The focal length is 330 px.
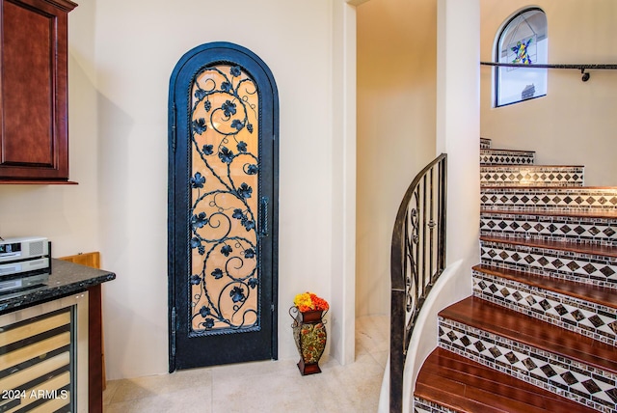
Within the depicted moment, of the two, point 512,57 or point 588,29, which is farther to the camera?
point 512,57

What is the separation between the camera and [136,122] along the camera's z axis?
233 centimetres

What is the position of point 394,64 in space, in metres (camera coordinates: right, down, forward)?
(0.93, -1.53, 3.50)

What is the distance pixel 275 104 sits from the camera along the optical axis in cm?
254

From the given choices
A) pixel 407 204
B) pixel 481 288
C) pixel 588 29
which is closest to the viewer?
pixel 407 204

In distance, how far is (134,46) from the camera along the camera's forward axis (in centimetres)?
231

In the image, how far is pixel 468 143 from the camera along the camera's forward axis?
7.43ft

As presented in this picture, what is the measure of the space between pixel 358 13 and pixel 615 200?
2756mm

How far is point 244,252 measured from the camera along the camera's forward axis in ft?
8.36

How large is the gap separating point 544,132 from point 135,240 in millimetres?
4132

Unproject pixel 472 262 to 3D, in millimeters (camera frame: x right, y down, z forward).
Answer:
(1144, 393, 2264)

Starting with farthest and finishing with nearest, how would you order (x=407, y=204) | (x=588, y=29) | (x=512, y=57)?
1. (x=512, y=57)
2. (x=588, y=29)
3. (x=407, y=204)

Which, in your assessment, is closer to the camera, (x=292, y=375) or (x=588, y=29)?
(x=292, y=375)

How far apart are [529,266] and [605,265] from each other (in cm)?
37

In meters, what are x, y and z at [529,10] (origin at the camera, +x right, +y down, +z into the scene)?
(2.61, -2.31, 3.83)

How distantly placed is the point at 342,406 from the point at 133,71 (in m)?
2.68

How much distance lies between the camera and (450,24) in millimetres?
2178

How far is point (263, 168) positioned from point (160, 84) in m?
0.95

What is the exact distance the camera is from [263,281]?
2.57 meters

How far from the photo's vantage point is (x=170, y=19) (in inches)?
93.6

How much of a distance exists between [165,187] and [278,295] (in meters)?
1.20

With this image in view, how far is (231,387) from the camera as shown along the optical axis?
2258 mm

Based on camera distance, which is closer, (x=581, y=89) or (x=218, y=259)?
(x=218, y=259)
